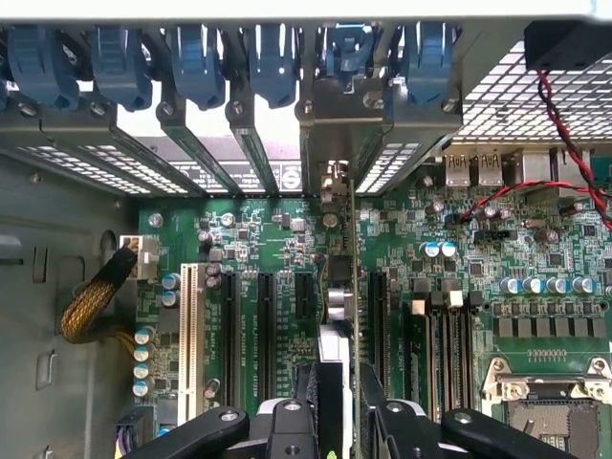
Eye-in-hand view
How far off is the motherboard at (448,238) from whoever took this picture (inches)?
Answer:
That's 8.5in.
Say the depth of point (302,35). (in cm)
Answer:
It's 10.0cm away.
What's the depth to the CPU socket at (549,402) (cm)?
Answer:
Looks like 20.5cm.
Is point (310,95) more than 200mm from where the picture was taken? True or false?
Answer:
false
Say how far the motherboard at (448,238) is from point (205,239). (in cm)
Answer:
Around 13.9cm.
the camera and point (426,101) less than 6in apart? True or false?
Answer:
true
